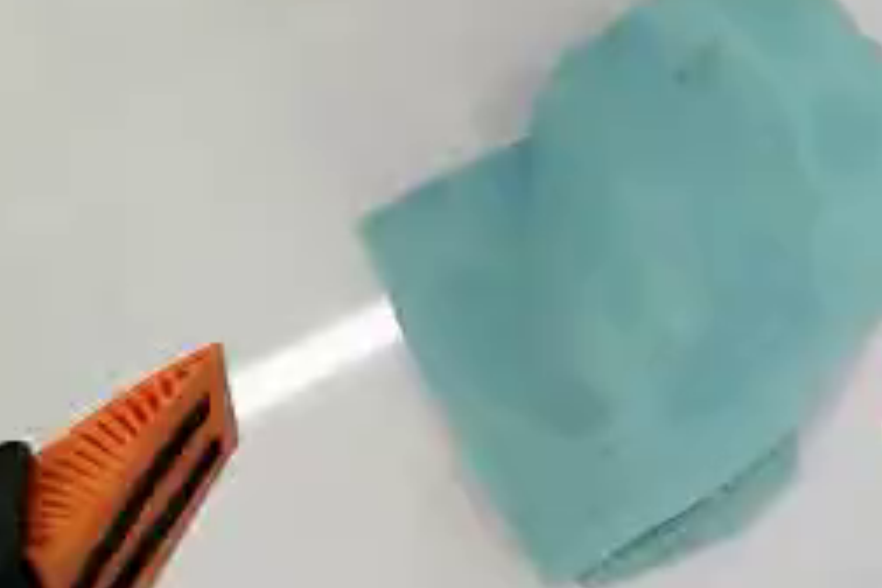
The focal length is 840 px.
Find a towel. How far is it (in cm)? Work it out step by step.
Location: (684, 243)
Edge pixels: (539, 88), (810, 418)
Size in pixels = sqrt((810 - 539)^2 + (418 - 88)^2) = 427 px
Real size ≈ 16.2 cm
Distance from the camera = focal length * real size / size in pixels = 840 * 16.2 / 427 = 31.9 cm
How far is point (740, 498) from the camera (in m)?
0.30
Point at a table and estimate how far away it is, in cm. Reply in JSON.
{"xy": [33, 127], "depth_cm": 35.3}
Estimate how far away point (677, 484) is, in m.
0.29
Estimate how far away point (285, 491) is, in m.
0.31
